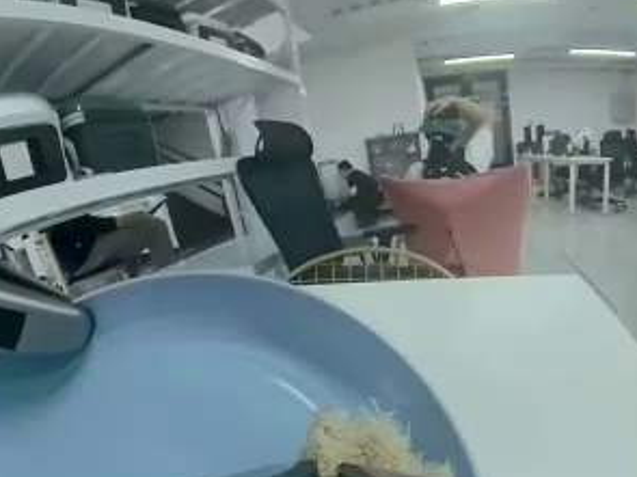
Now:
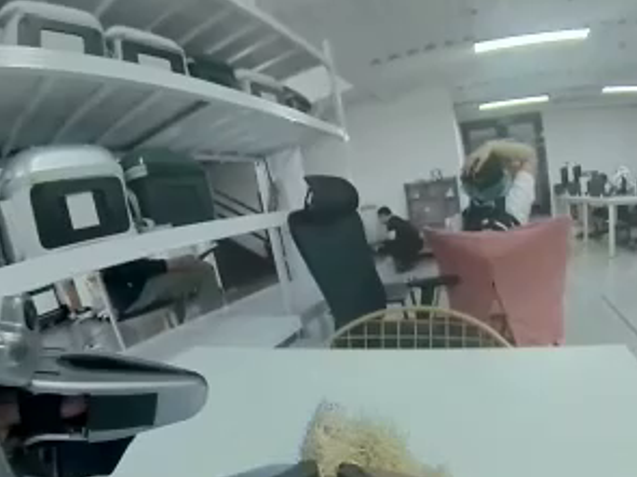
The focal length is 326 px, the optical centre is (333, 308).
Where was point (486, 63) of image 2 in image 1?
[452, 18]
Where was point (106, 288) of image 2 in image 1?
[54, 251]
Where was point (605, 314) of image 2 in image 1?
[563, 268]
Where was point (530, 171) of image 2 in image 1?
[491, 129]
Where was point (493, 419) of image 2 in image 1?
[438, 344]
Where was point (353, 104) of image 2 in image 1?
[311, 56]
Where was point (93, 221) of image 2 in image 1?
[28, 171]
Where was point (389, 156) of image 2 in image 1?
[351, 111]
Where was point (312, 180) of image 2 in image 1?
[263, 125]
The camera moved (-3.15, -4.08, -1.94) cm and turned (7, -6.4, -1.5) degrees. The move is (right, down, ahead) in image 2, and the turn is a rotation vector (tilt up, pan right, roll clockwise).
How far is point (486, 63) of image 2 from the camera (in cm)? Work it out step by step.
In image 1: (452, 18)
Lens distortion: too large to triangulate
Depth by eye ≈ 363.0 cm
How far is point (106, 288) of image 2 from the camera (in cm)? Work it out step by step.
In image 1: (54, 251)
Lens distortion: too large to triangulate
Depth by eye ≈ 148.3 cm
